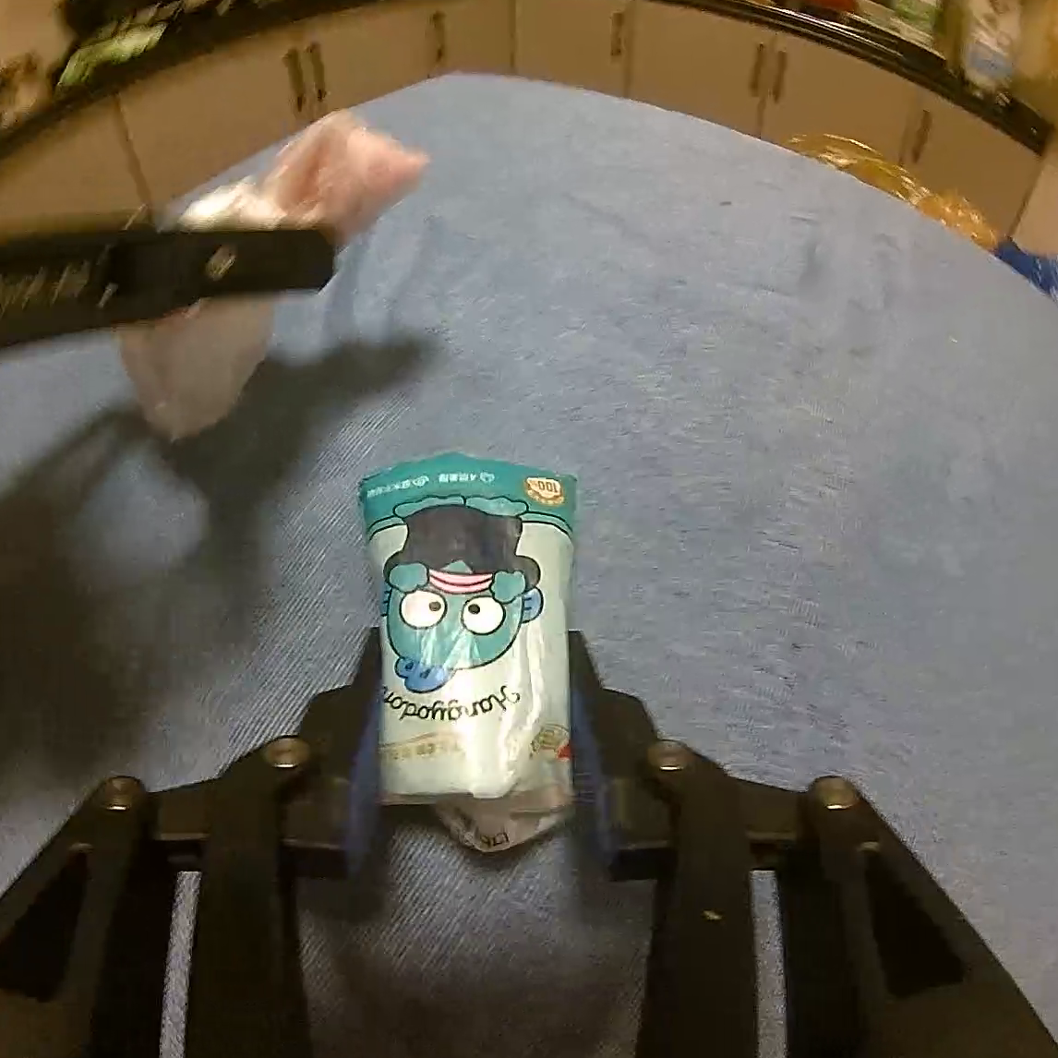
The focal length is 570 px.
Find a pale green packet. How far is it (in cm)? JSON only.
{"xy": [467, 542], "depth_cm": 11.1}
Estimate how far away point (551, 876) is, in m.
0.095
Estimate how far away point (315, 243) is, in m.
0.134
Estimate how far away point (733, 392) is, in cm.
16.6
